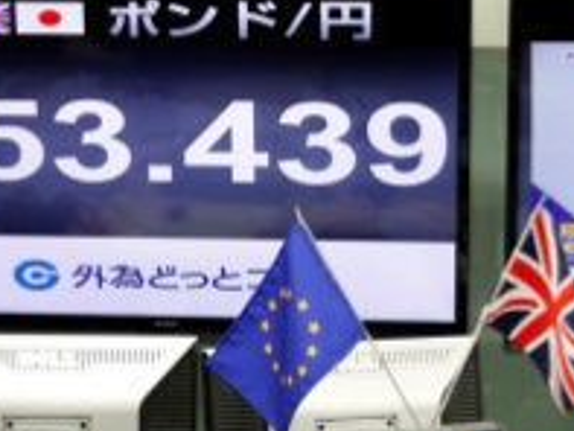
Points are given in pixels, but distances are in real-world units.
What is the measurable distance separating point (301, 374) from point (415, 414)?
0.26 metres

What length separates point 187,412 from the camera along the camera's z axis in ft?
8.24

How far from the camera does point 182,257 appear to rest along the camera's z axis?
3.67 m

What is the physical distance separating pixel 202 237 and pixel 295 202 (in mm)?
221

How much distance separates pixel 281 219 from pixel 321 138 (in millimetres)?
205

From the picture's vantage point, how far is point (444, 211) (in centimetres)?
358

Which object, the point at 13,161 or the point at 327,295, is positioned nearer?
the point at 327,295

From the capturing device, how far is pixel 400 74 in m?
3.52

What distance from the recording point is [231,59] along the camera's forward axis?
140 inches

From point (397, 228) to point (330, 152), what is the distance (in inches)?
8.6

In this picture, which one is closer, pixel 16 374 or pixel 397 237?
pixel 16 374

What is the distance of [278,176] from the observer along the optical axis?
362cm

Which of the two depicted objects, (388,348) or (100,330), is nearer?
(388,348)

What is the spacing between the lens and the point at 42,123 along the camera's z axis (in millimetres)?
3630

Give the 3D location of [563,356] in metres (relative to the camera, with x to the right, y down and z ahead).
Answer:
(0.41, 0.21, 2.46)

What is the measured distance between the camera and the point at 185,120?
361 cm

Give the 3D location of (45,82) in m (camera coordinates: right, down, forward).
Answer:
(-0.53, -0.29, 3.60)

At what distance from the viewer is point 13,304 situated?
372 cm

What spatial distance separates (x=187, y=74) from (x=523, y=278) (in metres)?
1.31

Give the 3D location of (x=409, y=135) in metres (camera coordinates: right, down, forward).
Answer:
(0.26, -0.17, 3.55)

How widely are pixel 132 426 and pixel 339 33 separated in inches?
52.6
